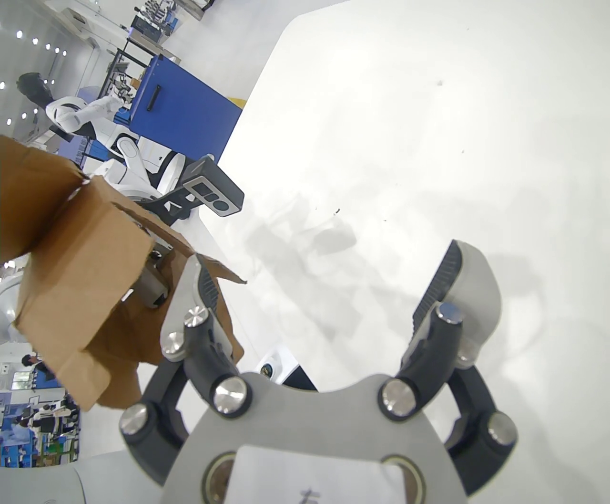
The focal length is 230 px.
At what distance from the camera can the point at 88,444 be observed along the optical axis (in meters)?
3.08

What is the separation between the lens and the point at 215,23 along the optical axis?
3820 mm

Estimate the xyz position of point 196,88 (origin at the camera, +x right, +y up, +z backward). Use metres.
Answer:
(-0.653, 0.863, -1.231)

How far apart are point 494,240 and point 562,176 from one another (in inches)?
3.01

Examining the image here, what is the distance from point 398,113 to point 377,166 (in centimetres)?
7.9

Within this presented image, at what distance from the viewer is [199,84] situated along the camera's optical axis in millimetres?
1234

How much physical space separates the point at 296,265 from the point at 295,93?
371mm

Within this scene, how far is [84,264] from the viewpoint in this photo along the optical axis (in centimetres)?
10.1

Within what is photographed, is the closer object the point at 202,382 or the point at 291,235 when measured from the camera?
the point at 202,382

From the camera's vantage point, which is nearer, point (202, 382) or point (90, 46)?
point (202, 382)

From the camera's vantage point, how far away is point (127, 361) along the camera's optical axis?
0.15 meters

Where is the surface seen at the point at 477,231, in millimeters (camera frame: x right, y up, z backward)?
(161, 10, -223)

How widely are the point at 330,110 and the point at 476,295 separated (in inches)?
16.01

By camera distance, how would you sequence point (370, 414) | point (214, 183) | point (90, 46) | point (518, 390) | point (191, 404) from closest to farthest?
point (370, 414) → point (518, 390) → point (214, 183) → point (191, 404) → point (90, 46)

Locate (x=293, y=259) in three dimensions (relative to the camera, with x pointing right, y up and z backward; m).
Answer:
(-0.029, -0.028, -0.370)

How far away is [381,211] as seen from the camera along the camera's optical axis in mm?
293

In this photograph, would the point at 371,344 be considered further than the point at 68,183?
Yes

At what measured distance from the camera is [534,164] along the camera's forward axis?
205 millimetres

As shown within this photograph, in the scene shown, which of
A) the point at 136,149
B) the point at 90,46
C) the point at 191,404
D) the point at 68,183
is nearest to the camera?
the point at 68,183

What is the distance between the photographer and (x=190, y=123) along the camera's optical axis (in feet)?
4.20

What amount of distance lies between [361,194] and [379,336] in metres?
0.18

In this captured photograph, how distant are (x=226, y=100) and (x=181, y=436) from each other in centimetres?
168.4

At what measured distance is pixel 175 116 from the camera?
121.0 centimetres
